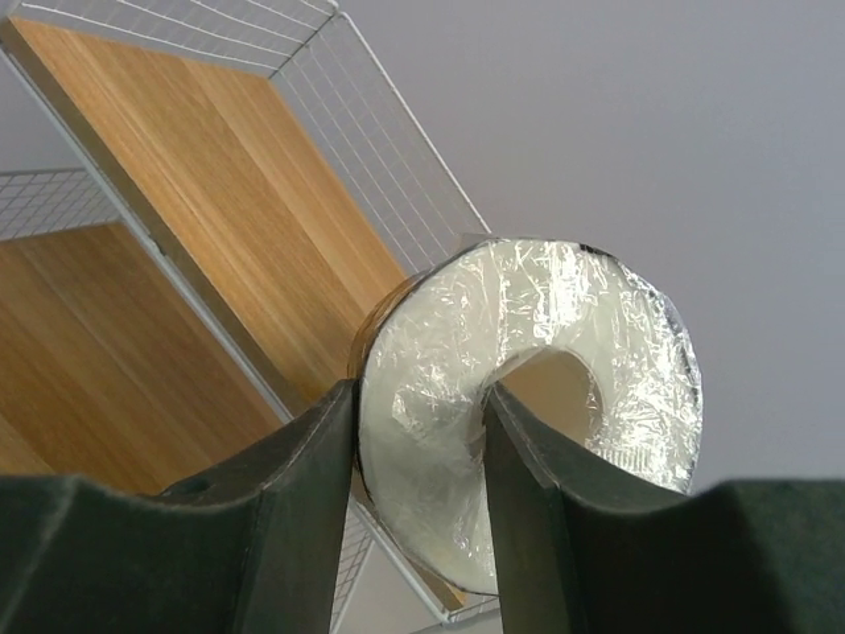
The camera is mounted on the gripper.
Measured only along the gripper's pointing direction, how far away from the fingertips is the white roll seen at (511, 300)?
10 millimetres.
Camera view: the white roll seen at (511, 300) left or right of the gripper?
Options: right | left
right
